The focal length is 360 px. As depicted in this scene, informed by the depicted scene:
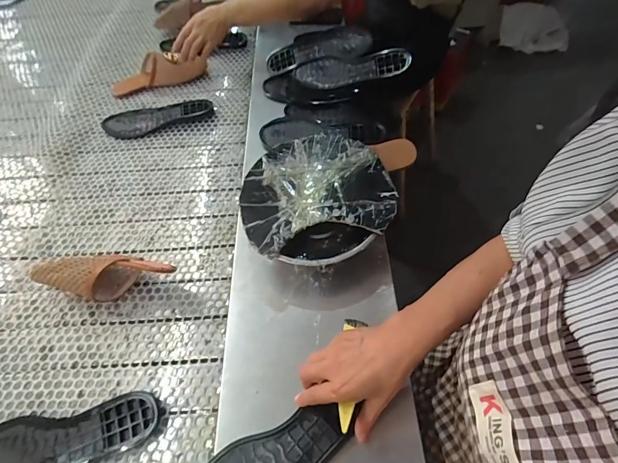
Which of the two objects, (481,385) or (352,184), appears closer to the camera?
(481,385)

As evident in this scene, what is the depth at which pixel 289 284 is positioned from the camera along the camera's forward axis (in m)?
0.556

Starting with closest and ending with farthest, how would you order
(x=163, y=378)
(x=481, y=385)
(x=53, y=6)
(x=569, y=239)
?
(x=569, y=239) → (x=481, y=385) → (x=163, y=378) → (x=53, y=6)

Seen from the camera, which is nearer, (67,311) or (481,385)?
(481,385)

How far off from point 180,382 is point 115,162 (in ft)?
1.659

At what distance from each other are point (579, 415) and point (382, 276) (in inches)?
13.50

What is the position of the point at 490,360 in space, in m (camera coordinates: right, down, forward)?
(0.144, 0.102, 0.276)

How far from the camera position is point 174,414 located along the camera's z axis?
0.492m

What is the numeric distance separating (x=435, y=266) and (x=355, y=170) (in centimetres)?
104.4

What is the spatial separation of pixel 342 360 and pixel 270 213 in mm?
249

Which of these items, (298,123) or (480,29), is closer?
(298,123)

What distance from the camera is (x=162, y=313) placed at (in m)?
0.579

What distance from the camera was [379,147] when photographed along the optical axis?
65.0cm

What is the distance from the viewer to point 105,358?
1.777ft

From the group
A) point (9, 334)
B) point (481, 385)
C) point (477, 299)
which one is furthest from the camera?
point (9, 334)

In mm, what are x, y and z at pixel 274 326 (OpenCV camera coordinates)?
(-48, 136, 516)

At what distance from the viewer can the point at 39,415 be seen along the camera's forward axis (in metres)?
0.503

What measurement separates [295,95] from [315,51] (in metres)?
0.125

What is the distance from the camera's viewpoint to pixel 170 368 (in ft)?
1.729

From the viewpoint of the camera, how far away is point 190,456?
0.464 meters

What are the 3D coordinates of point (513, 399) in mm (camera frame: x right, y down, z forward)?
(150, 123, 255)

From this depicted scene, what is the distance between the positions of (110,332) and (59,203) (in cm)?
32.6

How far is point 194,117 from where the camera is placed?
837 mm
